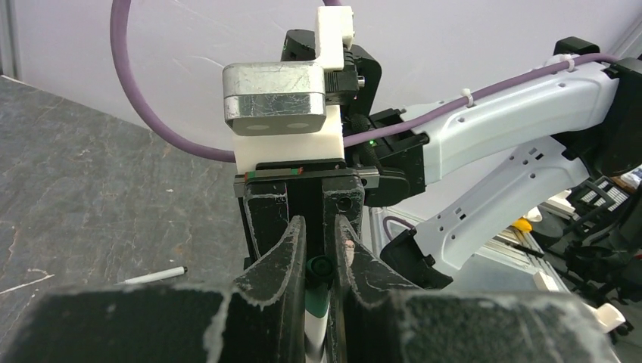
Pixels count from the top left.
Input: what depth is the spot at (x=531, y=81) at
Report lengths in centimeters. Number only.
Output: 29.5
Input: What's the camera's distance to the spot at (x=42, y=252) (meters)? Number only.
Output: 0.376
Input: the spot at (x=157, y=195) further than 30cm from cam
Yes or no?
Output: yes
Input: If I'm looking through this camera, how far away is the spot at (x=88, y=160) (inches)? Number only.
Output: 20.2
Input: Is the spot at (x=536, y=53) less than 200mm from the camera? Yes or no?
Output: no
